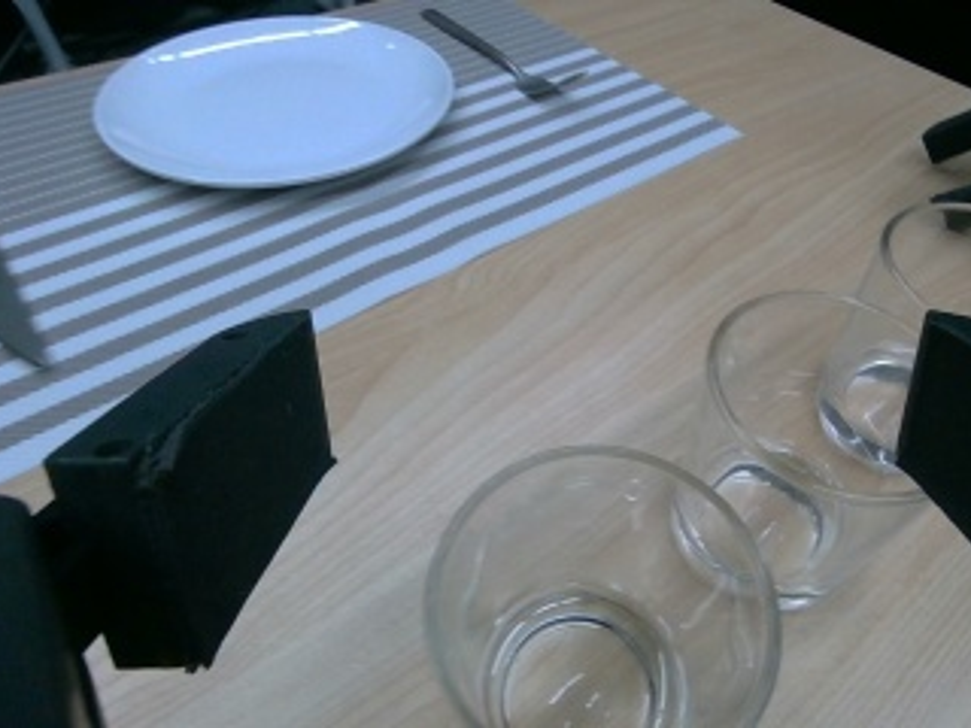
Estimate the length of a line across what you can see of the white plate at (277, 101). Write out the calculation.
Physical span ≈ 20.1 cm
Edge pixels: (95, 101), (453, 101)
Apparent span = 453 - 95 = 358 px
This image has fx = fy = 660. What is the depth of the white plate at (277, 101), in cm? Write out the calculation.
Distance from the camera = focal length × physical span / apparent span = 660 × 20.1 / 358 = 37.1 cm
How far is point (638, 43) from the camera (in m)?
0.50
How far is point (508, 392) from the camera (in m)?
0.28
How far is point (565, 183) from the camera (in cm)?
37.7
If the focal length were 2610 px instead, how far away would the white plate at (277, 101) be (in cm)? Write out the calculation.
Distance from the camera = focal length × physical span / apparent span = 2610 × 20.1 / 358 = 146.5 cm
